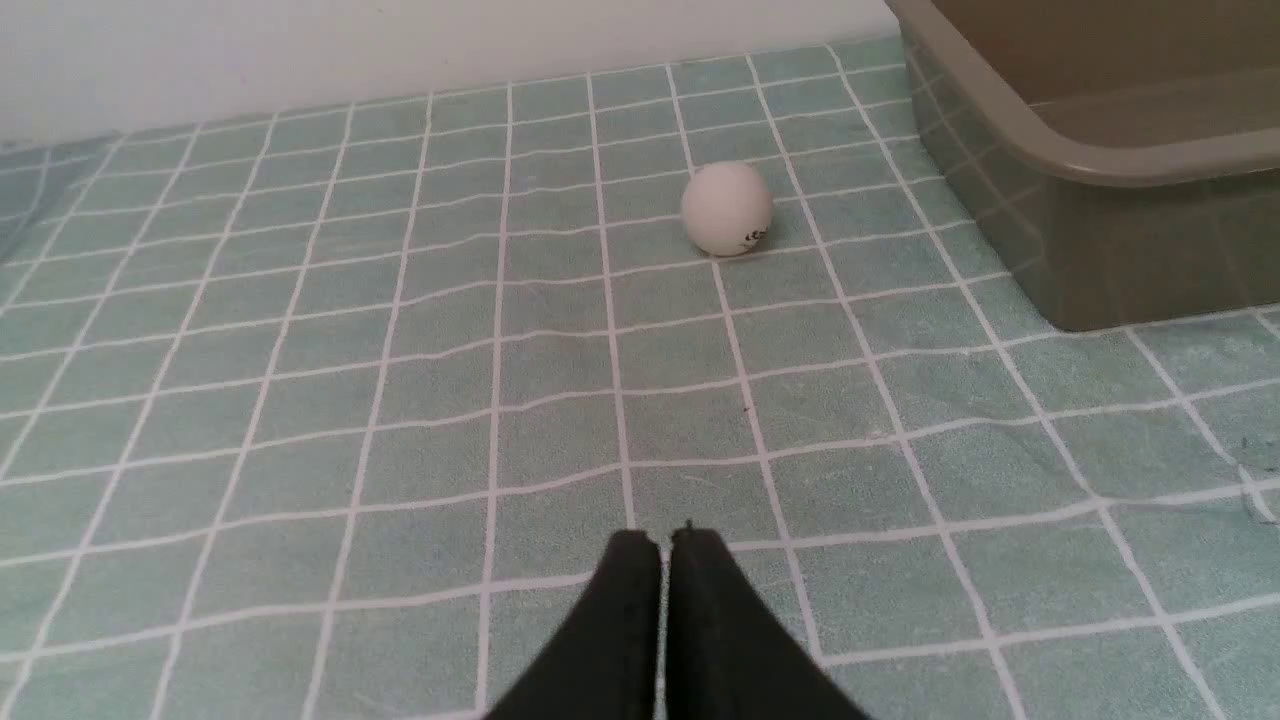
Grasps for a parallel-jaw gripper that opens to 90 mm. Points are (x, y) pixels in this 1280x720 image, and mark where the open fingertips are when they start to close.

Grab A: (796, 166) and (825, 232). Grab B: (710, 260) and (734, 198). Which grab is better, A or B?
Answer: B

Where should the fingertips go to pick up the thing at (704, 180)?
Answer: [[660, 228], [797, 217]]

